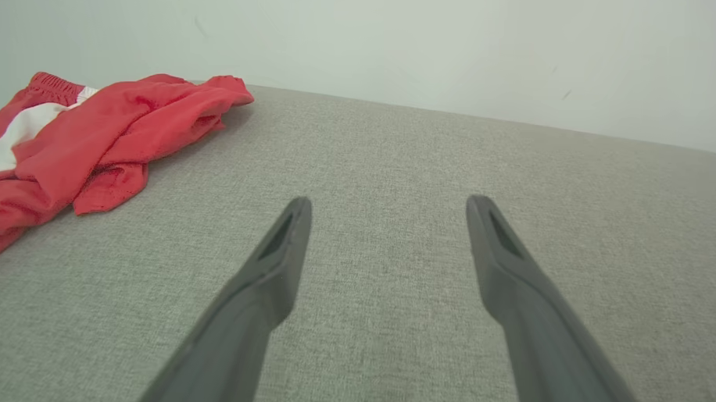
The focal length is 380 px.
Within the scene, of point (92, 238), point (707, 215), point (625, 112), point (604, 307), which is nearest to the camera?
point (604, 307)

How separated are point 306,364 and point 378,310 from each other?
45 millimetres

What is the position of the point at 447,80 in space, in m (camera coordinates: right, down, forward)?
(0.140, -0.189, 0.579)

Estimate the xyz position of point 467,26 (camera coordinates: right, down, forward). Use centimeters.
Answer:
(15.8, -25.5, 53.3)

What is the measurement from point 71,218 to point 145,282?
83mm

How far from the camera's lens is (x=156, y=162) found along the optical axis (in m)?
0.296

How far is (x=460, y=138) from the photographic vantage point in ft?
1.190

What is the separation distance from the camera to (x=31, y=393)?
0.543 ft

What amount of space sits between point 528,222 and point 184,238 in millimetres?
226

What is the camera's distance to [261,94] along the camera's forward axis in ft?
1.418

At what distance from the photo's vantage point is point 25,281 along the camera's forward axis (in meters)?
0.208

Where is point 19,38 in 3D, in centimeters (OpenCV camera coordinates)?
(-55.4, -26.6, 62.2)

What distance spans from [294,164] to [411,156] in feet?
0.323

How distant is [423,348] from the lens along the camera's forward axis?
0.607 feet

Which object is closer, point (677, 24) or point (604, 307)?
point (604, 307)

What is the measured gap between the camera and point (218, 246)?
230 millimetres

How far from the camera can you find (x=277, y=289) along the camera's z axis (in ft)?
0.274

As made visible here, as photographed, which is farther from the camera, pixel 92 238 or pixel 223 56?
pixel 223 56

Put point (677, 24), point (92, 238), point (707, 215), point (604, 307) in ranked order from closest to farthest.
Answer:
point (604, 307)
point (92, 238)
point (707, 215)
point (677, 24)

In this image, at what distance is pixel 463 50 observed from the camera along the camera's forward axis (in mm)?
551

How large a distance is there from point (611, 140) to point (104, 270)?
0.481 meters

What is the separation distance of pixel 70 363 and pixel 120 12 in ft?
1.939
